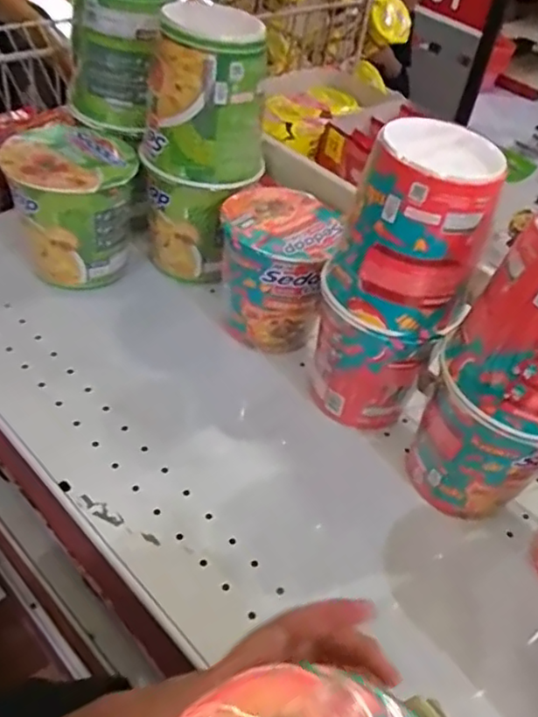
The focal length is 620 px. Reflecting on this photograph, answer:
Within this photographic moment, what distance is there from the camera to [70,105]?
1.927 ft

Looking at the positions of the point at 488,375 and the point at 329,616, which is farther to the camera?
the point at 488,375

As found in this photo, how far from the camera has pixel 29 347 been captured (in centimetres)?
51.4

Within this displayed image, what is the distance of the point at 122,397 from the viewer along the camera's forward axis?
0.49 meters

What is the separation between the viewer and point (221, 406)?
0.51 m

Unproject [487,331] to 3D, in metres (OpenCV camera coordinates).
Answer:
(0.131, -0.016, 0.363)

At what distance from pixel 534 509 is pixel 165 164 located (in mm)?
406

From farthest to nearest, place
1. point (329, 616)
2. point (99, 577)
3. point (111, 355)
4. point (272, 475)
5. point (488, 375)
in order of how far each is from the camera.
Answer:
1. point (111, 355)
2. point (272, 475)
3. point (99, 577)
4. point (488, 375)
5. point (329, 616)

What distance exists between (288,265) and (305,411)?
0.391 ft

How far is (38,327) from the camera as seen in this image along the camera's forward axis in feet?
1.74

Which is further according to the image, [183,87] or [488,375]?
[183,87]

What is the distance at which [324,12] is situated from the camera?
0.89m

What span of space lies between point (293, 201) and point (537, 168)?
265mm

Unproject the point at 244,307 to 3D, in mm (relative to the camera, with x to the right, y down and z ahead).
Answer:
(-20, -41, 515)

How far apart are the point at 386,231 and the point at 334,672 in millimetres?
254

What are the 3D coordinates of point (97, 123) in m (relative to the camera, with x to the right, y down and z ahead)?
(-0.151, -0.208, 0.568)

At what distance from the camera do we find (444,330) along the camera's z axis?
0.42 m

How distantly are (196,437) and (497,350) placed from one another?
0.764 ft

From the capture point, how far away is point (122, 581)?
1.294 ft

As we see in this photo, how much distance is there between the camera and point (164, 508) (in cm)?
42.4

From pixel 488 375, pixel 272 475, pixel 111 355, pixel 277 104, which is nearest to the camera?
pixel 488 375

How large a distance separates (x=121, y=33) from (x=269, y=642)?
1.590 ft
